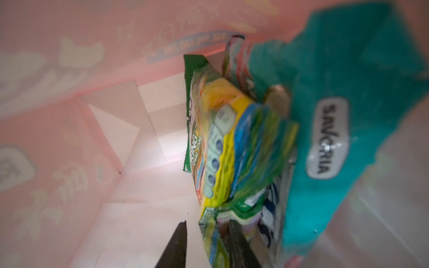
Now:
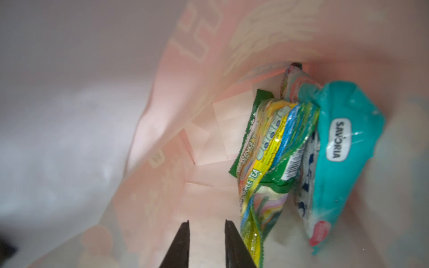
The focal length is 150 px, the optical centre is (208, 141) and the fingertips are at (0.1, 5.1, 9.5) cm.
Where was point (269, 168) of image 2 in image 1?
[226, 202]
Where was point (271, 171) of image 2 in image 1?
[229, 202]
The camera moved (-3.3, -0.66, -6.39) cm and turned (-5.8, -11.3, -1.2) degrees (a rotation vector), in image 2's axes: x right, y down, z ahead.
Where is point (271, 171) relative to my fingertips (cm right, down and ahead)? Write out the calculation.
In image 1: (229, 202)
Lens distortion: small
Corrected for the turn = (229, 202) rotated by (5.8, 11.3, 1.2) degrees = (258, 188)
Shift in y = 188 - 171 = 17 px
Pixels from centre = 188 - 141 = 47 px
Depth = (focal length * move down - pixels from centre * move ahead) / shift = (150 * (-0.66) - 47 * (-6.39)) / 17 = (-99 - (-300.33)) / 17 = 201.33 / 17 = 11.8 cm
Right of the camera ≈ 5.0 cm
Down from the camera ≈ 2.2 cm
From the fingertips = (right, down, depth) - fingertips = (5.0, 2.2, 11.8) - (0.1, 5.1, 9.5) = (4.9, -2.9, 2.3) cm
If I closed now, would that point be between the fingertips? no
